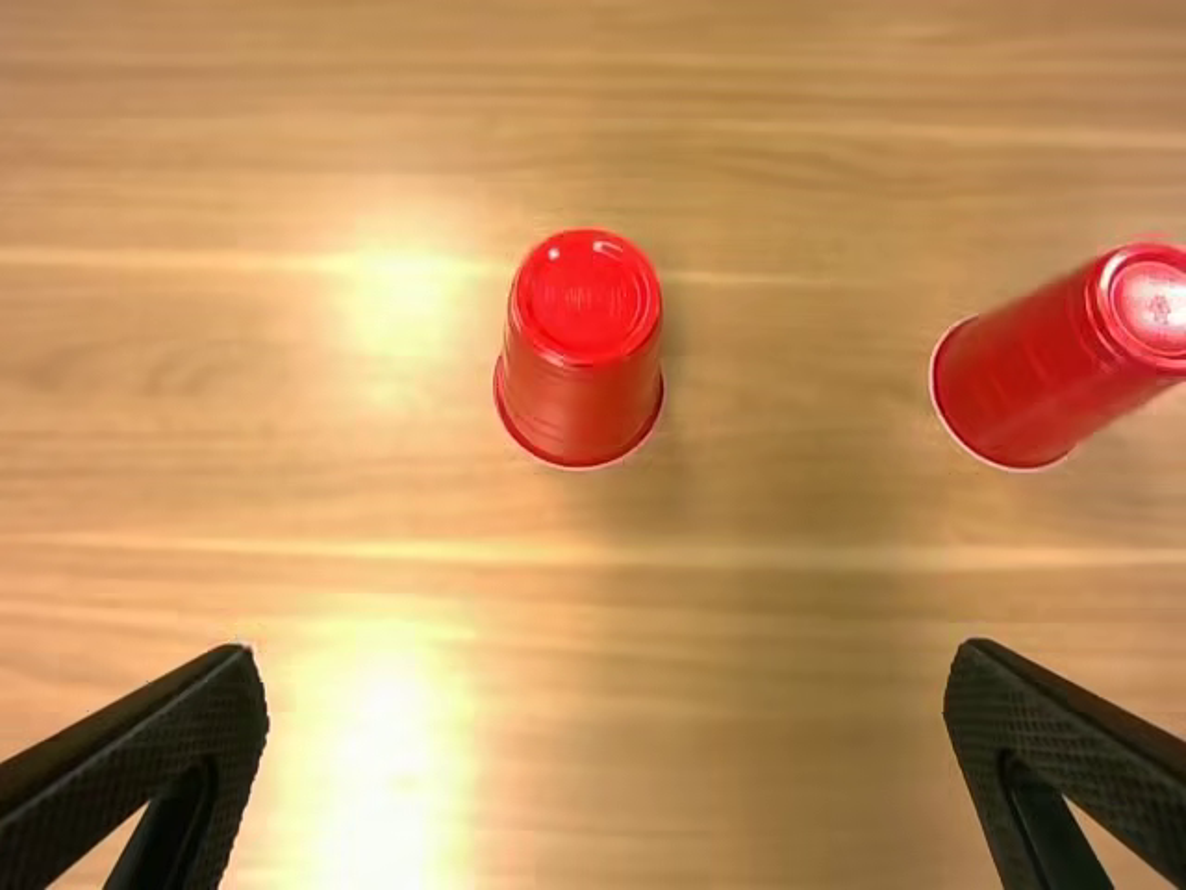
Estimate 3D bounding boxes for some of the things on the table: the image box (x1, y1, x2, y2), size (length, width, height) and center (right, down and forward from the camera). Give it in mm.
1. red plastic cup: [495, 230, 663, 469]; [78, 75, 112]; [-9, -35, 348] mm

